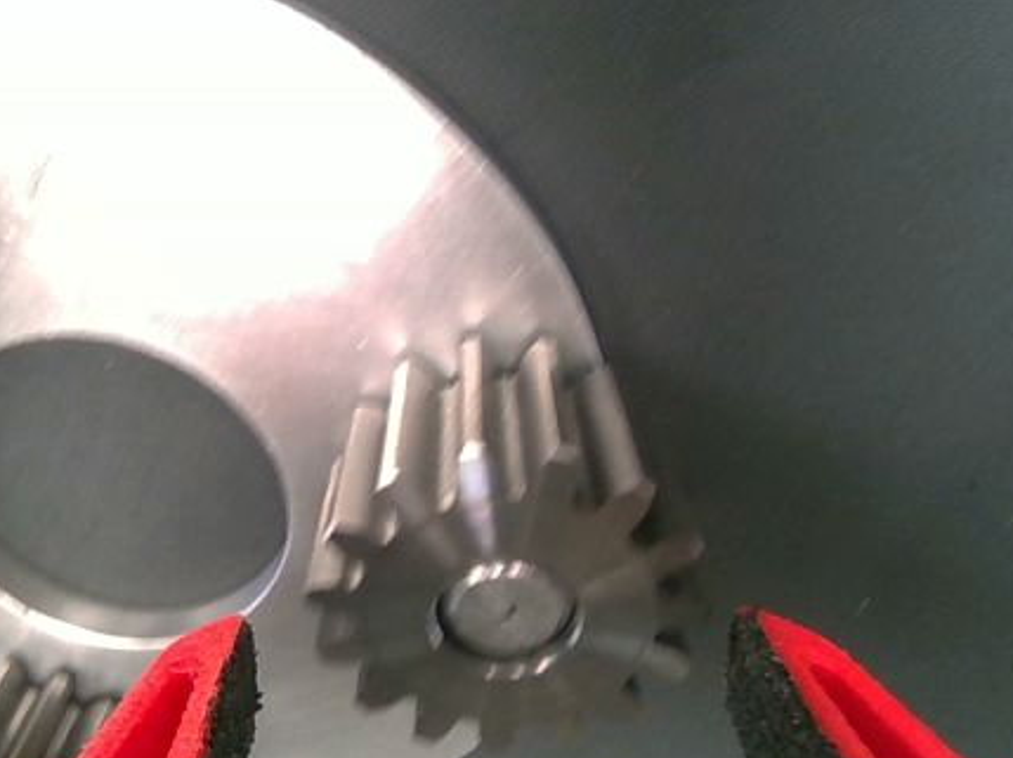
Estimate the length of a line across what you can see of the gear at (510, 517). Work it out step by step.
Physical span ≈ 4.5 cm
Edge pixels: (484, 741), (530, 347)
Span in pixels = √((530 - 484)² + (741 - 347)²) = 397 px
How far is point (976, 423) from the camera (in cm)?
11.8
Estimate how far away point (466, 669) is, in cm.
9.8
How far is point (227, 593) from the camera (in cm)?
13.6
